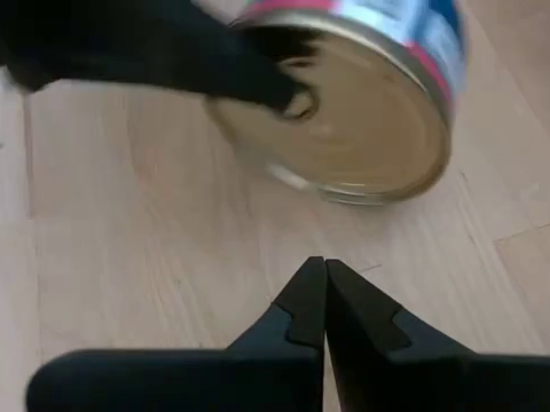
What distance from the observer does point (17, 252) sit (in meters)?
0.17

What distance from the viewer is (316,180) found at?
5.91 inches

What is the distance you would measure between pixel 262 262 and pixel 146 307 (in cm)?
5.0

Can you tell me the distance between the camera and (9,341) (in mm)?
151

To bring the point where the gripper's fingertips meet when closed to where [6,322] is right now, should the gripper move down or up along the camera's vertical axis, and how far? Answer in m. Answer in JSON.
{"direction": "down", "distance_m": 0.028}

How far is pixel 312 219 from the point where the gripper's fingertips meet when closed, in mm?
52

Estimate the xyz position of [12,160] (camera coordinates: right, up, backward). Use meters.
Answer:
(-0.126, 0.022, -0.182)

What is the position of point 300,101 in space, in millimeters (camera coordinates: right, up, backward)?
(8, 31, -110)

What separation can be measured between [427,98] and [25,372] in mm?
173

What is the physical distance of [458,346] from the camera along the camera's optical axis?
59 mm

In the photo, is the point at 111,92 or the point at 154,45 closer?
the point at 154,45

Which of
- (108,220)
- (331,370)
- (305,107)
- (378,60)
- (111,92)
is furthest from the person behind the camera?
(111,92)

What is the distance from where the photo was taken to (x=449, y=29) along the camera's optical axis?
10.3 centimetres

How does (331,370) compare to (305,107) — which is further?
(331,370)

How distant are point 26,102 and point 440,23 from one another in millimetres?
197

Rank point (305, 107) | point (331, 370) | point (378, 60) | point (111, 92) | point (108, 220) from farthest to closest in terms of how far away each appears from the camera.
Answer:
point (111, 92)
point (108, 220)
point (331, 370)
point (305, 107)
point (378, 60)

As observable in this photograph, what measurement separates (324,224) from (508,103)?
0.353 ft

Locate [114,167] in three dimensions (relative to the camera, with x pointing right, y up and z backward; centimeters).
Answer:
(-7.5, 1.8, -17.6)

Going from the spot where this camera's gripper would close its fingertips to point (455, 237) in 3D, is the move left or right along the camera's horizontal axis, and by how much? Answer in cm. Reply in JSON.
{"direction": "right", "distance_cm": 6.0}

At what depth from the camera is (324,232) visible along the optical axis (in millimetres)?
156

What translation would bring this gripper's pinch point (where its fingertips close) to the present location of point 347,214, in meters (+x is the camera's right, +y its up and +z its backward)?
(0.016, 0.016, -0.049)

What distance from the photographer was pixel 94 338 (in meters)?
0.15

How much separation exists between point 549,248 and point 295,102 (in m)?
0.12

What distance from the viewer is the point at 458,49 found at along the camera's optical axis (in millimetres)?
108

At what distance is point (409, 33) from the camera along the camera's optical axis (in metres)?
0.09

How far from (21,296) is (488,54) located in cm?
24.4

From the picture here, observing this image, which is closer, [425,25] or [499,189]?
[425,25]
